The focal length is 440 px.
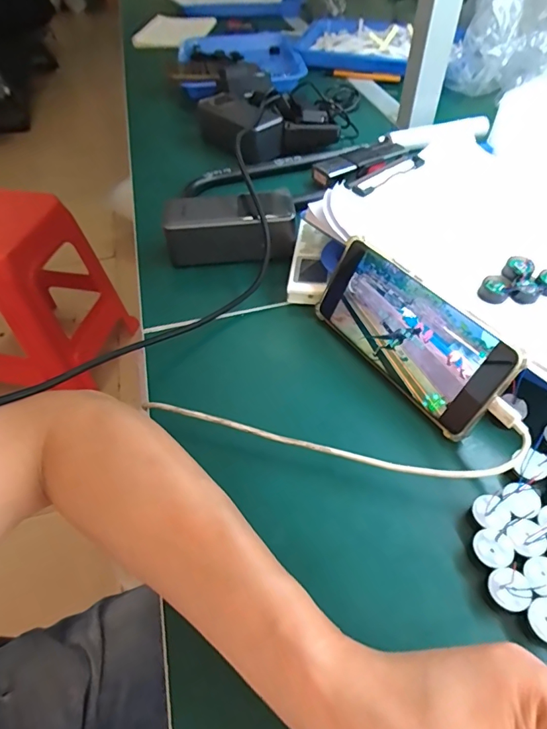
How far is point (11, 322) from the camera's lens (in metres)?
1.274

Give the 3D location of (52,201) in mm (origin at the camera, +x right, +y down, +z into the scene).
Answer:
(-520, -385, 1039)

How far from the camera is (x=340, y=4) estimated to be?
96.8cm

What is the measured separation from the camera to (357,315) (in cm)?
36.9

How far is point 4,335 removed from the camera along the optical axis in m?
1.389

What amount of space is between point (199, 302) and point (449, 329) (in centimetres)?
23.1

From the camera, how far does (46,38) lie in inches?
70.56

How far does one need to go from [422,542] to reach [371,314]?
17.4 centimetres

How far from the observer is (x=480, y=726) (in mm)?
150

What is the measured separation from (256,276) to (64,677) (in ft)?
1.360

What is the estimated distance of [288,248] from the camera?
0.448 meters

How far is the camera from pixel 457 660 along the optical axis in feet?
0.553

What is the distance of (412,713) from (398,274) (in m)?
0.269

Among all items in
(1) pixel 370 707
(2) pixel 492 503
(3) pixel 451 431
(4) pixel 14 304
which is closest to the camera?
(1) pixel 370 707

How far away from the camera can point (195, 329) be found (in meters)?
0.389

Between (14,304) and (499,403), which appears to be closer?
(499,403)

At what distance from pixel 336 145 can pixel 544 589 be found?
0.560m

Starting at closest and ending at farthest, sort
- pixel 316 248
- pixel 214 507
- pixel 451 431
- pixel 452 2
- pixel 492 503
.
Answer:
pixel 214 507, pixel 492 503, pixel 451 431, pixel 316 248, pixel 452 2

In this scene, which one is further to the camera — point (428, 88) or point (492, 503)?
point (428, 88)

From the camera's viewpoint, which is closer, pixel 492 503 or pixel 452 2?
pixel 492 503

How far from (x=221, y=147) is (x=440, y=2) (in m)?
0.316

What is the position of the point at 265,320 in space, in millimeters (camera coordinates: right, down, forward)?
(-8, -41, 410)

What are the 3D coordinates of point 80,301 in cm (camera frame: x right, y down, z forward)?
(-62.0, -20.3, 141.7)
